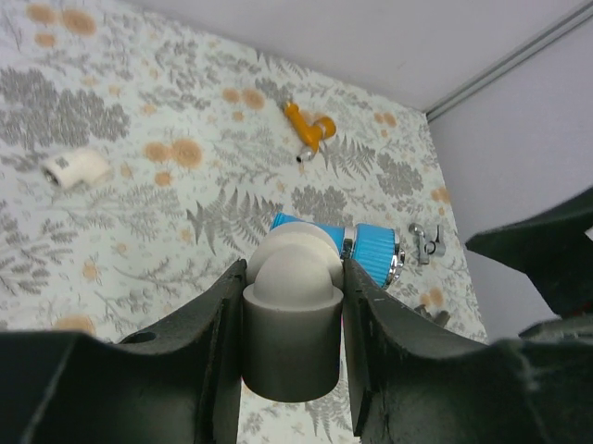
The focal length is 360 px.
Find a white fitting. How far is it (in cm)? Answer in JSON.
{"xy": [293, 298], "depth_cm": 11.5}
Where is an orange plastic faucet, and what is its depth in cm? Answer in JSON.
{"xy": [311, 134], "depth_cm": 63.0}
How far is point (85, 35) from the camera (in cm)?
48.0
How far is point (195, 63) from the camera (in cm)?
56.7
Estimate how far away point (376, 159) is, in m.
0.751
